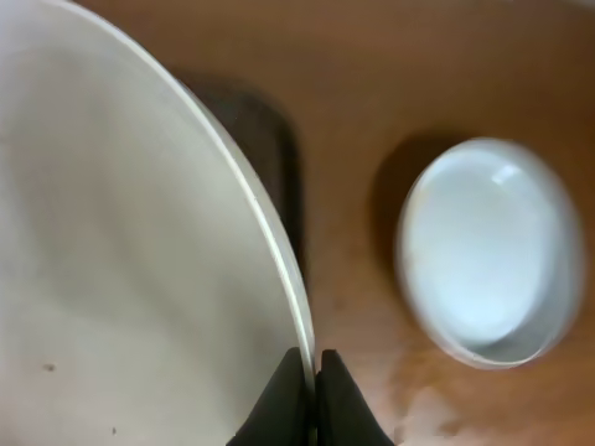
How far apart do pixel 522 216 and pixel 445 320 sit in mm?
133

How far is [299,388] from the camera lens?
74mm

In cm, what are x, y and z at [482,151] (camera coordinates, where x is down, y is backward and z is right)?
(-6.3, -34.8, 16.4)

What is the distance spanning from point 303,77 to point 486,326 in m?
0.259

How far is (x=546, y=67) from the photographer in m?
0.428

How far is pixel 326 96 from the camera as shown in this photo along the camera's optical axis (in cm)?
33.1

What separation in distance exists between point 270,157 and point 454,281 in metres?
0.182

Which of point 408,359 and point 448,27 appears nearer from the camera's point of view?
point 408,359

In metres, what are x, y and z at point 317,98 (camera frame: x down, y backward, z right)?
(-0.102, -0.327, 0.017)

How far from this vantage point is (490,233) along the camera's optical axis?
0.353m

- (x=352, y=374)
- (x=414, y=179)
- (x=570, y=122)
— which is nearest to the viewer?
(x=352, y=374)

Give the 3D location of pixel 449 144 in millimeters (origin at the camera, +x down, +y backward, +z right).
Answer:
(-72, -363, 140)

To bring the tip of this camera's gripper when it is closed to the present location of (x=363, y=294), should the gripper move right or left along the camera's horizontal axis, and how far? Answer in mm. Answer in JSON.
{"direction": "right", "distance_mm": 48}

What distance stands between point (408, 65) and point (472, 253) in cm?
18.0

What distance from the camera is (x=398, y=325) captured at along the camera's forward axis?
1.023 feet

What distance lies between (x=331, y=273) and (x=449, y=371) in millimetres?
127

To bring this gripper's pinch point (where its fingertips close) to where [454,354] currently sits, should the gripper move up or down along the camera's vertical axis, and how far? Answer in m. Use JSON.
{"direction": "down", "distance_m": 0.072}

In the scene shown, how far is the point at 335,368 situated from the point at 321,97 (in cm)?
28.2

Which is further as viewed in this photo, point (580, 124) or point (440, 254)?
point (580, 124)

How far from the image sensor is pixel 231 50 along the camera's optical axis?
311 mm

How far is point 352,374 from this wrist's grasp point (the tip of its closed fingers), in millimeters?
216

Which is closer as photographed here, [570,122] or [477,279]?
[477,279]

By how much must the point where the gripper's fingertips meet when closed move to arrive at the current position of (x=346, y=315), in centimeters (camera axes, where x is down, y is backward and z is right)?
(3.4, -20.5, 3.4)

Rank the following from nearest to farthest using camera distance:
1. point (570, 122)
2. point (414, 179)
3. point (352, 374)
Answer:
point (352, 374) < point (414, 179) < point (570, 122)

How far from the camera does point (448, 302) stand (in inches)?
12.82

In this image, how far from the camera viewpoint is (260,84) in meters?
0.314

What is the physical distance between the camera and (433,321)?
1.021 feet
